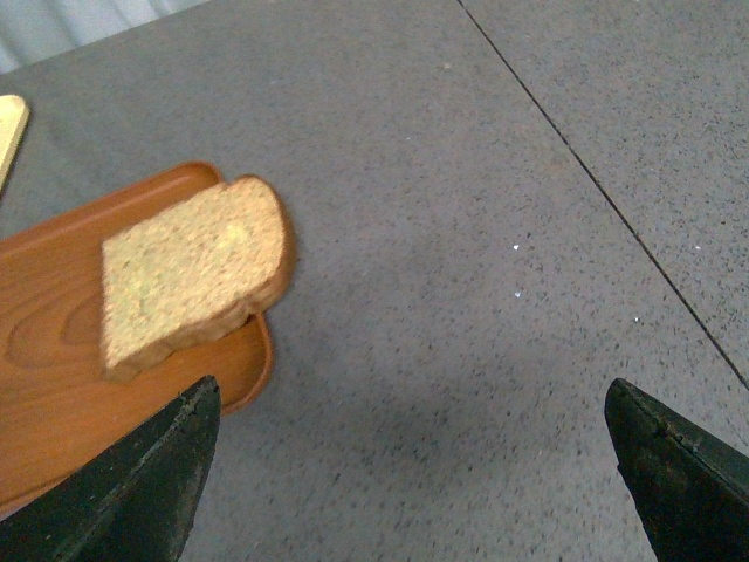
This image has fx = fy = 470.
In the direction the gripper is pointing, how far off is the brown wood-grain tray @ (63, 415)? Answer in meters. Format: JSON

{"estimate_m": 0.139}

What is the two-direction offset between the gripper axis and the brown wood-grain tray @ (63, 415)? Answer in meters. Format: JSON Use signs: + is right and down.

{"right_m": -0.209, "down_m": 0.151}

